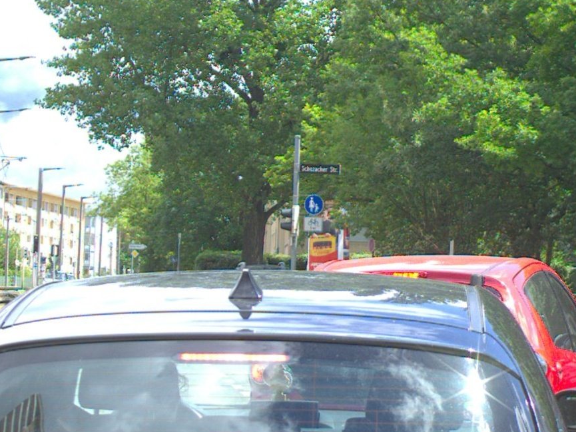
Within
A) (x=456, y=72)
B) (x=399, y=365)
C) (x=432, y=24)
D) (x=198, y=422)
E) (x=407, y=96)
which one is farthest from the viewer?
(x=432, y=24)

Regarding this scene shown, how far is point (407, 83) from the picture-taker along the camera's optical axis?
1992 inches

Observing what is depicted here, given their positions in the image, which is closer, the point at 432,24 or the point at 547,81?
the point at 547,81

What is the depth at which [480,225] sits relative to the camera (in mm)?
51058

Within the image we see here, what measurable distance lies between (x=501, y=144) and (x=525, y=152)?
1.65 feet

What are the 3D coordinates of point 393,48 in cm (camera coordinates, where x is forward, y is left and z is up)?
(5370, -246, 391)

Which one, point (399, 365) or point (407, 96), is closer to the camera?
point (399, 365)

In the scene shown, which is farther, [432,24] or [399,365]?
[432,24]

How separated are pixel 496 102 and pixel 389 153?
633 cm

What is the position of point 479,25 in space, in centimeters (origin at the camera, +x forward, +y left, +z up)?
(5214, -436, 430)

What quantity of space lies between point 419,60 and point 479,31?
3.84 meters

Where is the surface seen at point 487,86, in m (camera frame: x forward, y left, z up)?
(44.76, -3.90, 2.50)

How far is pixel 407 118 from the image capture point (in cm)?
4844

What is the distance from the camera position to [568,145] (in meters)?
43.6

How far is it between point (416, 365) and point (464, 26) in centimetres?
5144

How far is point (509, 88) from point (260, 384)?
41.1 meters

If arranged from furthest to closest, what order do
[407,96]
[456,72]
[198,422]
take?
[407,96]
[456,72]
[198,422]

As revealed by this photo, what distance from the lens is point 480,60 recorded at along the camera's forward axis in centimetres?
4510

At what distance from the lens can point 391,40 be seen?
55.3m

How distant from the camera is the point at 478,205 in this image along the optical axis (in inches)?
2009

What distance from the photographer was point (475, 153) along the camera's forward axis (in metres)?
49.7

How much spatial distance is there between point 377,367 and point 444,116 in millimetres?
41032

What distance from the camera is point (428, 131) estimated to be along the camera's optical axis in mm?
48349
